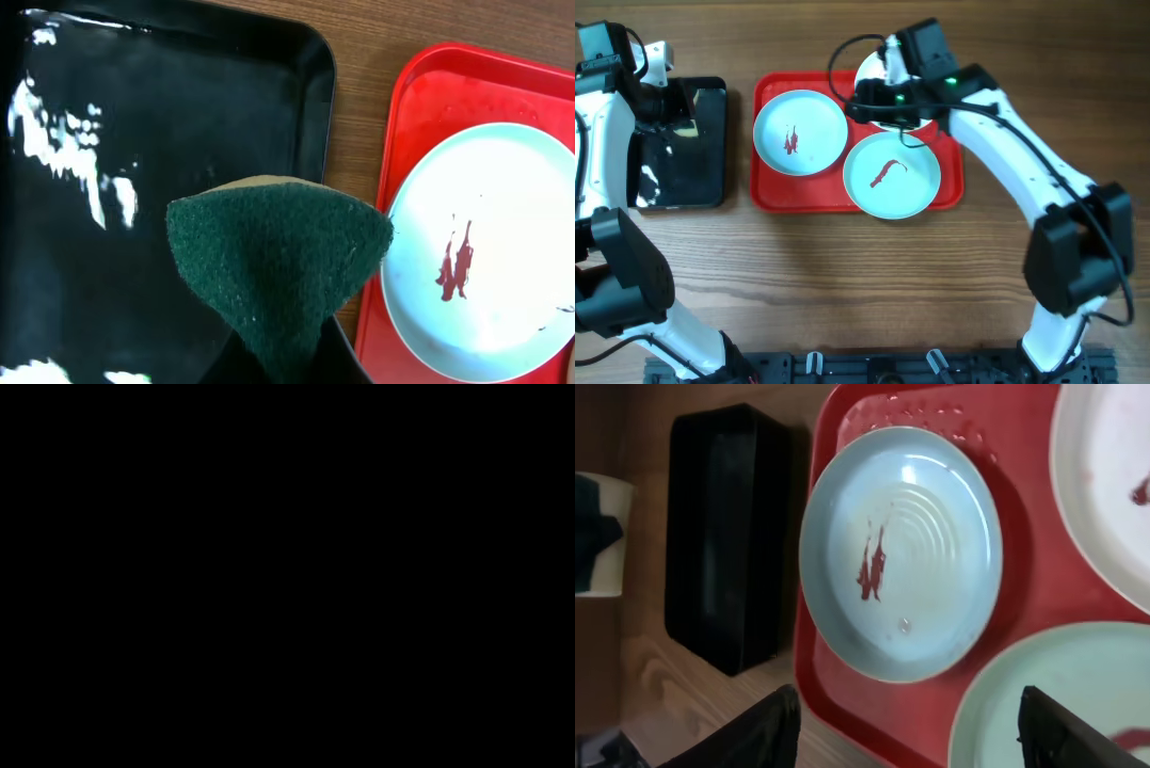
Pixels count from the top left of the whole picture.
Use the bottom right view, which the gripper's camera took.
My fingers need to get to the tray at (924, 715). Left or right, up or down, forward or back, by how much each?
1.0 centimetres to the right, then 13.5 centimetres down, then 12.3 centimetres forward
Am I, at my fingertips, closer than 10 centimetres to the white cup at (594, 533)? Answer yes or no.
No
